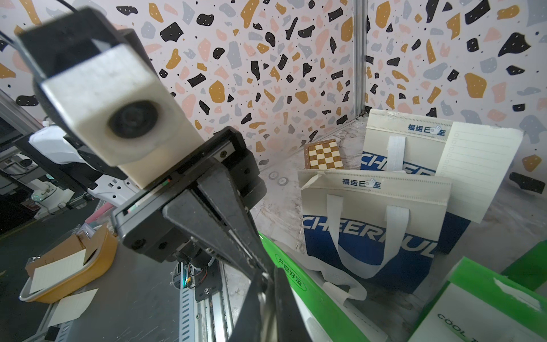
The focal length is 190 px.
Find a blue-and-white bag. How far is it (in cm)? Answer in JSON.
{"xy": [386, 209], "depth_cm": 27.7}
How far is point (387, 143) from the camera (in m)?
0.37
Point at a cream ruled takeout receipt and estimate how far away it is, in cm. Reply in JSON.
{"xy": [479, 151], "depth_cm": 27.2}
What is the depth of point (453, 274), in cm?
18.1
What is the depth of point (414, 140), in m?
0.34
